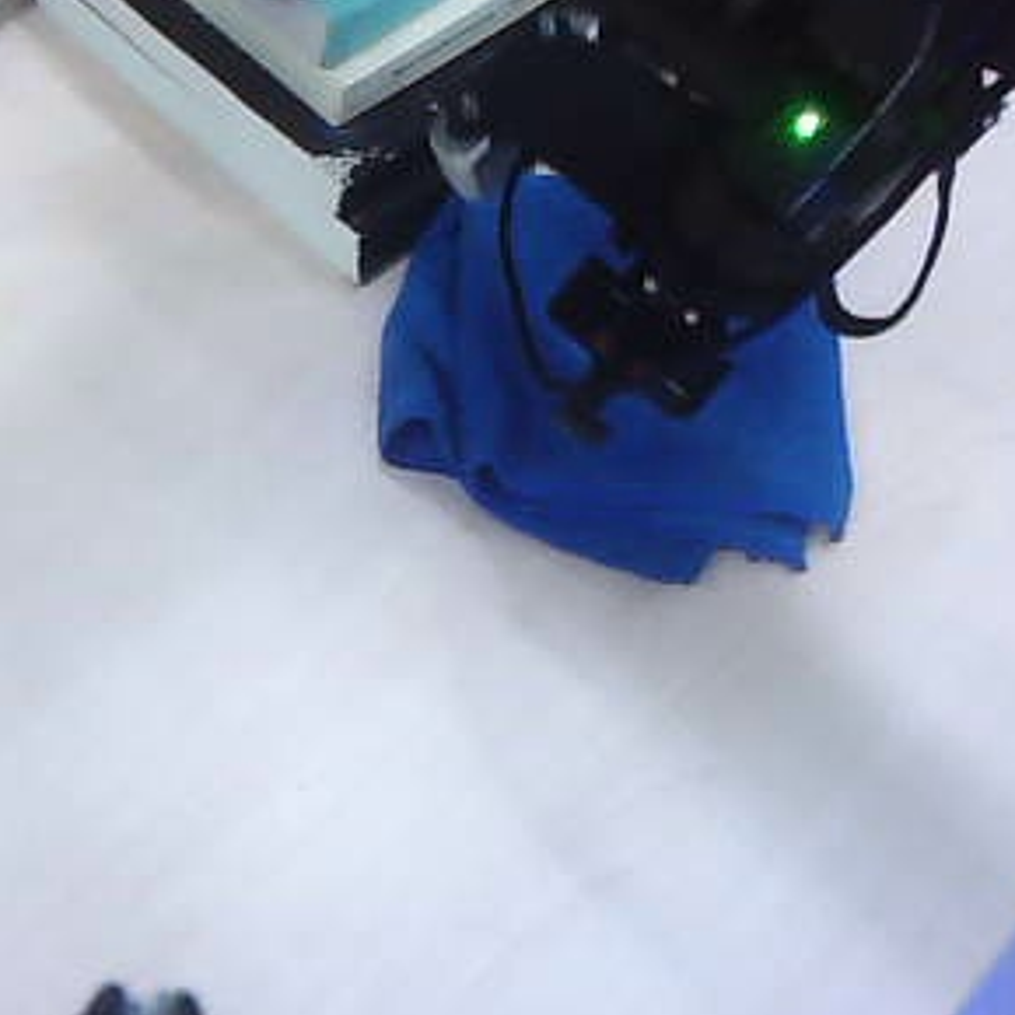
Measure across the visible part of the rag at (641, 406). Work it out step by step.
Physical size ≈ 18.6 cm
Edge pixels: (403, 284), (848, 513)
Apparent size = sqrt((848 - 403)^2 + (513 - 284)^2) = 500 px
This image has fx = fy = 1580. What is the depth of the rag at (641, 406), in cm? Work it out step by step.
Distance from the camera = focal length * physical size / apparent size = 1580 * 18.6 / 500 = 58.8 cm
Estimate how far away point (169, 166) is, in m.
0.673
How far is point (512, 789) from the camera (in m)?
0.521
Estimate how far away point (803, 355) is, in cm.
61.2
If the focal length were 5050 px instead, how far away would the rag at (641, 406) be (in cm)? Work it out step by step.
Distance from the camera = focal length * physical size / apparent size = 5050 * 18.6 / 500 = 187.9 cm
